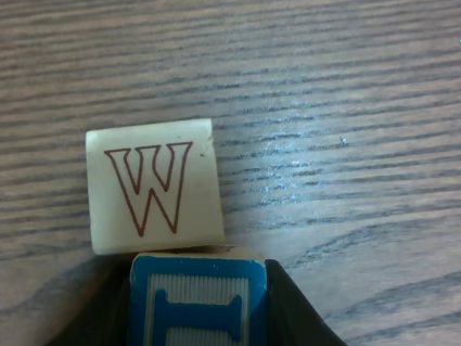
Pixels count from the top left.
> Is the whitish block seen at 153,189 less than 50 mm wide from edge to edge?
Yes.
> To place the whitish block seen at 153,189 at the lettered block seen at 196,292, would a person move it down or up in the picture?
Down.
> Assuming the camera doesn't move, which way should the whitish block seen at 153,189 be pushed sideways so it sits in the horizontal centre of the image?
Right.
